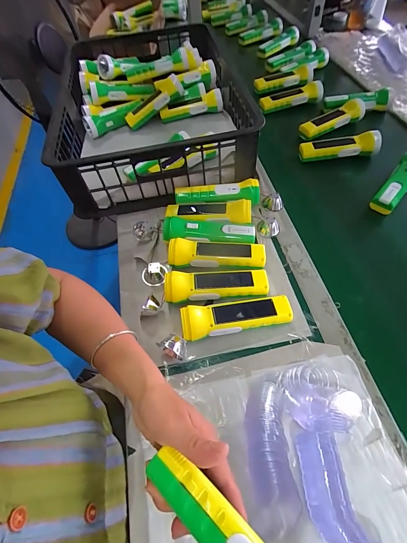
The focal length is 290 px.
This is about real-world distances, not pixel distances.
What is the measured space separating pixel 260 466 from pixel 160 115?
2.573ft

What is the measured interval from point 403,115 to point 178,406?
37.82 inches

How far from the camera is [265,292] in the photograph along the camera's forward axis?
17.69 inches

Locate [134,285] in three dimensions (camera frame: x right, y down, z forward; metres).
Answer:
(-0.121, 0.025, 0.500)

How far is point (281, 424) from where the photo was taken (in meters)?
0.353

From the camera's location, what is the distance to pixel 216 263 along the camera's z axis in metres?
0.490

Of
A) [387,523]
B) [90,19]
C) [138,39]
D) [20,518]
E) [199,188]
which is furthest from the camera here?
[90,19]

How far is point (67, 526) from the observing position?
0.214 m

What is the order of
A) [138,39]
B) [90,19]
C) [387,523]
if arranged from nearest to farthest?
[387,523] → [138,39] → [90,19]

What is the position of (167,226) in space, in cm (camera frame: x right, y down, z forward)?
(-6.6, -8.3, 52.2)

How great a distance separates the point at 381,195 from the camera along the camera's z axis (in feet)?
1.854

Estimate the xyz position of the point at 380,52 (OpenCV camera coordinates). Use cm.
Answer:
(65.6, -81.3, 106.2)

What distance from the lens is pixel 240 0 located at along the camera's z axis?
1327 mm

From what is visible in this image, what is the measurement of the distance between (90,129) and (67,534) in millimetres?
784

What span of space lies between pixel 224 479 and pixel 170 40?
1.052m

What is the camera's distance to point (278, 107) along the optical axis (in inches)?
32.49

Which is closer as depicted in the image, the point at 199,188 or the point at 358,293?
the point at 199,188

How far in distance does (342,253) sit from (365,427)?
0.502 m

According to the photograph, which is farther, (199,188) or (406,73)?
(406,73)

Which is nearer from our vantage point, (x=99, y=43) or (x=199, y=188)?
(x=199, y=188)

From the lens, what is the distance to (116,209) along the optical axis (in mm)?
604

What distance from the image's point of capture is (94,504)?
241 mm
